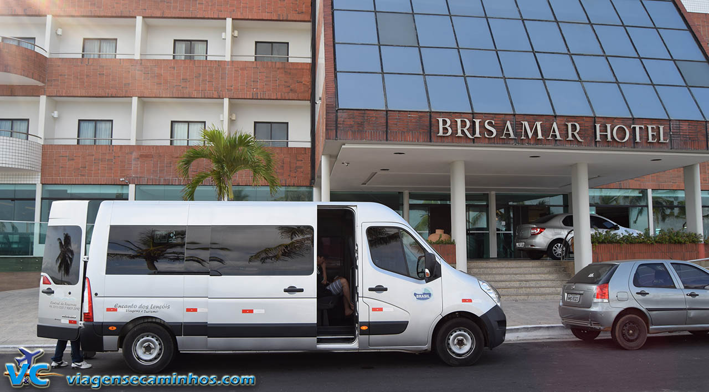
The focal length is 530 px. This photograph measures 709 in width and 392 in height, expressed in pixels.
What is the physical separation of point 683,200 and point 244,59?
20048 millimetres

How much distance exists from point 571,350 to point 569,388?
265 cm

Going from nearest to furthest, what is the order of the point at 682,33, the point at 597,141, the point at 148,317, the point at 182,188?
the point at 148,317
the point at 597,141
the point at 682,33
the point at 182,188

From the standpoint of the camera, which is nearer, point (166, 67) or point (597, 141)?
point (597, 141)

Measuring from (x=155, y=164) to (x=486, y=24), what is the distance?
43.6ft

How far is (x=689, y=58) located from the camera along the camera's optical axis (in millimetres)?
15531

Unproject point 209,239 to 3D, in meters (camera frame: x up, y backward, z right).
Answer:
(-0.61, -7.48, -2.04)

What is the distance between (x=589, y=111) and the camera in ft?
45.0

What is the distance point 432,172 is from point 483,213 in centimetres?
643

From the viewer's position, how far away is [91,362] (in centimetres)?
798

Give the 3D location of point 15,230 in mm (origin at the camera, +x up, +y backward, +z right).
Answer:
(-1172, -17875, -11371)

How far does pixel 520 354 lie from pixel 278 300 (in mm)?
4028

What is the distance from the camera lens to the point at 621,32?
1588 cm

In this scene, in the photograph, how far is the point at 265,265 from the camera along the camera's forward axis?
24.5ft

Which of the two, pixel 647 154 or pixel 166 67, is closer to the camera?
pixel 647 154

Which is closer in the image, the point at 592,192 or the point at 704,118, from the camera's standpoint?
the point at 704,118

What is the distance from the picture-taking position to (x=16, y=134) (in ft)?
69.6

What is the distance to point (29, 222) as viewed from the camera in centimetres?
1884

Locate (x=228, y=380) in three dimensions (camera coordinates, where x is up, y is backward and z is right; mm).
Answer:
(-2365, -6848, -1621)

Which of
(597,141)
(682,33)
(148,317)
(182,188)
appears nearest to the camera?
(148,317)

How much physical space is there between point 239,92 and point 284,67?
2097 mm

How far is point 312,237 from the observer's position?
7.63 meters

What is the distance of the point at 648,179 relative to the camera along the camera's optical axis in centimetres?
2305
